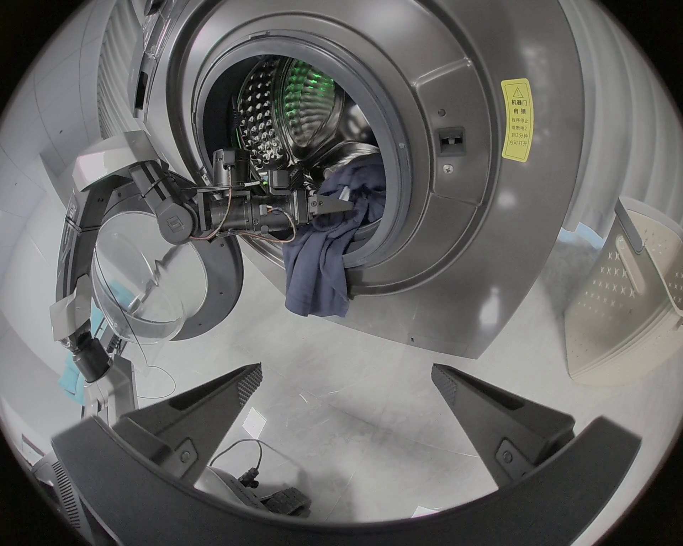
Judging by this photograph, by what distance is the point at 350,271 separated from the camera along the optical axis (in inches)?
11.79

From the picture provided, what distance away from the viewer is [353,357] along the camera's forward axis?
496 millimetres

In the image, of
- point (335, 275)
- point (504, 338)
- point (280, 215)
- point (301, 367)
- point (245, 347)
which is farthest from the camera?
point (245, 347)

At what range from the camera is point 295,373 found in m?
0.523

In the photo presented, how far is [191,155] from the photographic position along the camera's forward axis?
0.237m

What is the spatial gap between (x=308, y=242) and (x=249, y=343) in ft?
1.996

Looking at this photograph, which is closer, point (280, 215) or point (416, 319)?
point (280, 215)

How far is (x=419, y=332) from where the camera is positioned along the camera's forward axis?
0.354 metres

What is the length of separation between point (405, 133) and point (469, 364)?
49.0cm

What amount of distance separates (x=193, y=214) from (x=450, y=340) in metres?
0.472

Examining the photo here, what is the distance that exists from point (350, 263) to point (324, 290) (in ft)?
0.233

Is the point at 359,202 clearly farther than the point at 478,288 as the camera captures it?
Yes

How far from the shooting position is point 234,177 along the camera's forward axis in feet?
0.625

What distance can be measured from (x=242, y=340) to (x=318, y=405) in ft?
1.496

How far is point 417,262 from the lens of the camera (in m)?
0.212

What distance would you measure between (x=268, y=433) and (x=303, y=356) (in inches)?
10.55

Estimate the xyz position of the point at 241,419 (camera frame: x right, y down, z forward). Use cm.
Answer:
(-33.4, 49.0, 45.6)

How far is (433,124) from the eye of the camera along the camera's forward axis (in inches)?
3.91

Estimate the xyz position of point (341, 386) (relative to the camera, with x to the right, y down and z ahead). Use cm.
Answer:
(-0.2, 30.9, 45.0)

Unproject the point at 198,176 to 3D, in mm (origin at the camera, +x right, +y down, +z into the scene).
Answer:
(-278, -185, 274)

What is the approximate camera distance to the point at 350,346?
52.3cm

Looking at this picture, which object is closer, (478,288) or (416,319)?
(478,288)

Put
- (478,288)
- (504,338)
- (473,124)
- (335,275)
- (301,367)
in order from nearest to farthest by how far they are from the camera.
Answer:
1. (473,124)
2. (478,288)
3. (335,275)
4. (504,338)
5. (301,367)
